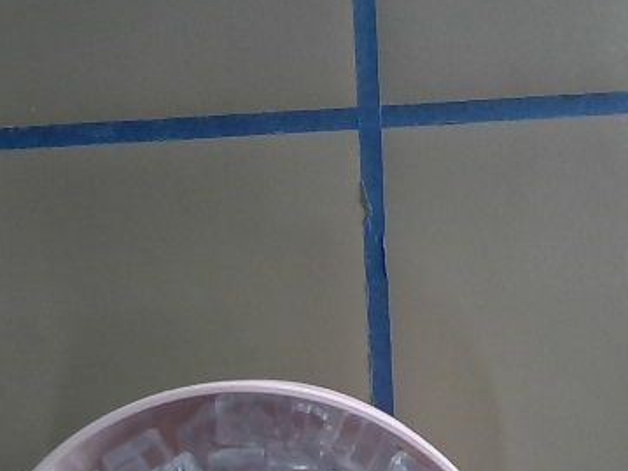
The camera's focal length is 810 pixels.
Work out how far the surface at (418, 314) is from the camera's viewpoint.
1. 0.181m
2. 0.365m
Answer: 2
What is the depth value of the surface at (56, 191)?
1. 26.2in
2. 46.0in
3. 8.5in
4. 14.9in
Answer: 4
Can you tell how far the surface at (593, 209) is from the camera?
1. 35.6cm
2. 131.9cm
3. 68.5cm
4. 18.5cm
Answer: 1
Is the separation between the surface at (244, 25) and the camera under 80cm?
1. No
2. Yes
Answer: 2
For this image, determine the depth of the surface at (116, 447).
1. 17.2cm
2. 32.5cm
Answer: 2
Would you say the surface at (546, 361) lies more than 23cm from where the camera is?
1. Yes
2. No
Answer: 1
